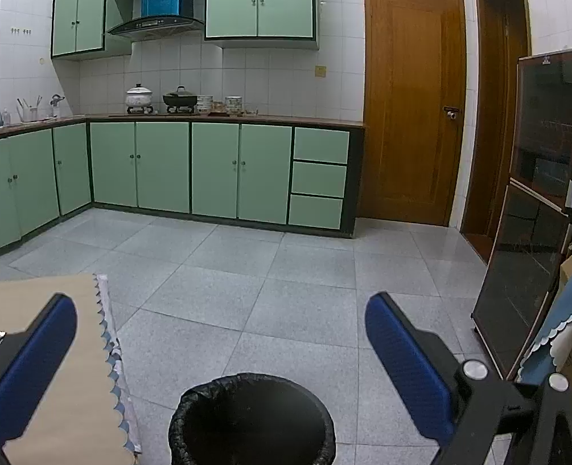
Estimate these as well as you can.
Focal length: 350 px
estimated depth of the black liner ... 0.82m
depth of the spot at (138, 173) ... 2.52m
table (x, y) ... (72, 442)
